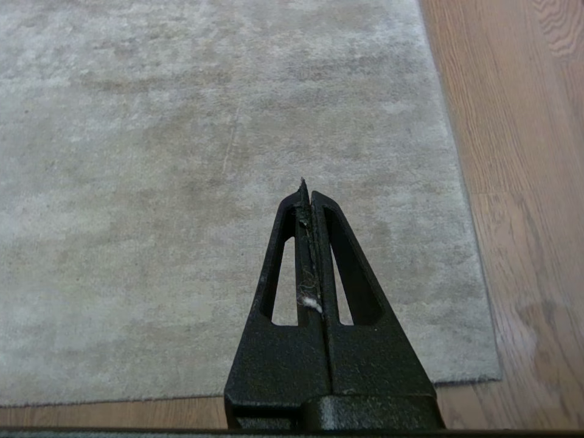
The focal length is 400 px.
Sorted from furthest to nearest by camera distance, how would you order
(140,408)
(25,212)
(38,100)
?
(38,100), (25,212), (140,408)

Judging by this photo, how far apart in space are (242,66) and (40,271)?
60.3cm

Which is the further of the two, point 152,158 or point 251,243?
point 152,158

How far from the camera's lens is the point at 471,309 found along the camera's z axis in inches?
27.45

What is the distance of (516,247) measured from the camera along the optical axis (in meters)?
0.751

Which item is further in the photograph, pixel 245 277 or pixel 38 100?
pixel 38 100

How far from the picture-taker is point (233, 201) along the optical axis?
2.546 feet

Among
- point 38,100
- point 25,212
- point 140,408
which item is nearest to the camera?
point 140,408

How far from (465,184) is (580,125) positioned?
29.1 cm

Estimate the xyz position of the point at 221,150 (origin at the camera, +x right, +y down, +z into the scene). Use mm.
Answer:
(-148, -141, 817)

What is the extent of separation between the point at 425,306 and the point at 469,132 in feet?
1.276

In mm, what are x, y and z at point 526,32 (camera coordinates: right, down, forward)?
(544, -434, 947)

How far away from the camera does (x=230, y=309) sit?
0.701 meters

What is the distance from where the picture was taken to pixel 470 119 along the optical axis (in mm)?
854

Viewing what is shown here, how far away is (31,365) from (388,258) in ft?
2.194

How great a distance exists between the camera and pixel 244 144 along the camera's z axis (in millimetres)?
823

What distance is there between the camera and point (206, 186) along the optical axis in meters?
0.788

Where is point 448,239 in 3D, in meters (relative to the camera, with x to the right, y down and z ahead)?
(0.290, 0.040, 0.747)

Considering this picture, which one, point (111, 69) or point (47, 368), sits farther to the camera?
point (111, 69)

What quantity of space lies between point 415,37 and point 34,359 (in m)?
1.035

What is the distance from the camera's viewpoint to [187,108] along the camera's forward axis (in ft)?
2.808

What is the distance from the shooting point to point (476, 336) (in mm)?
680

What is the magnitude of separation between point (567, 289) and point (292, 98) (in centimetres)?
64.2
